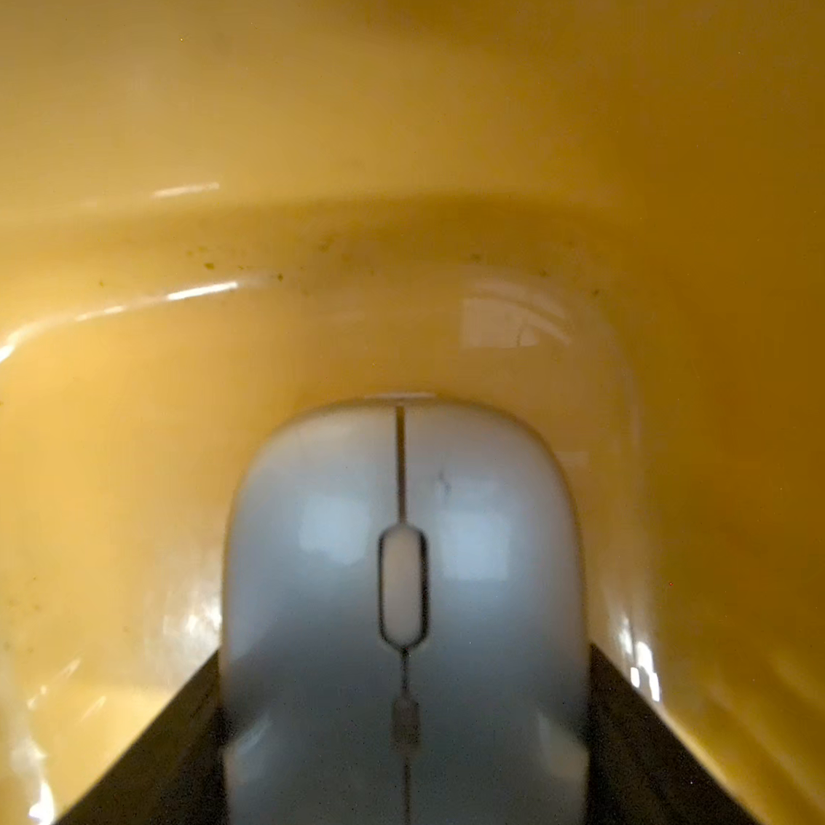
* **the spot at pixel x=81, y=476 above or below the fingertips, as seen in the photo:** Above.
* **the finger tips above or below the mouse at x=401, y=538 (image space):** Below.
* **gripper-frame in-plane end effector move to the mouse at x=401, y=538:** Left 0.2 centimeters; up 3.9 centimeters.
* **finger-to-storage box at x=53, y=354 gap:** 8.4 centimeters.
